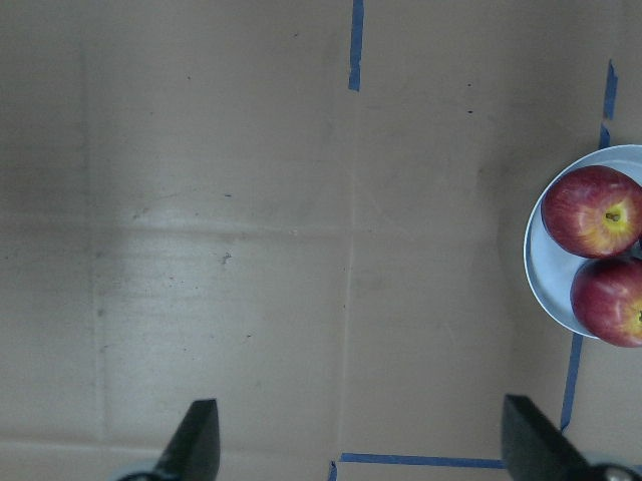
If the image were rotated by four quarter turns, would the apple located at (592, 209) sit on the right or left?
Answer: right
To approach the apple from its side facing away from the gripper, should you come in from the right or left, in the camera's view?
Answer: right
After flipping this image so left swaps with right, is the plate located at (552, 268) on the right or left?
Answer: left
